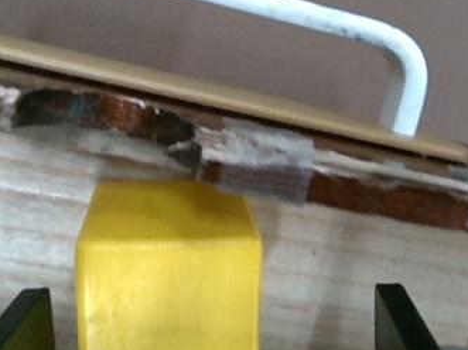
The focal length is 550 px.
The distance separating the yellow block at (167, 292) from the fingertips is 0.028 metres.
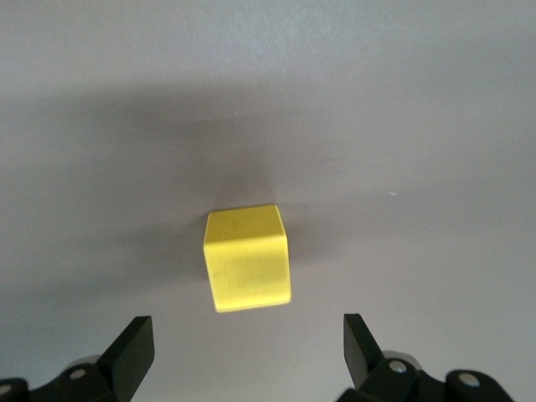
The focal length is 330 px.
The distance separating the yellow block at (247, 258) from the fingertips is 0.037 metres.
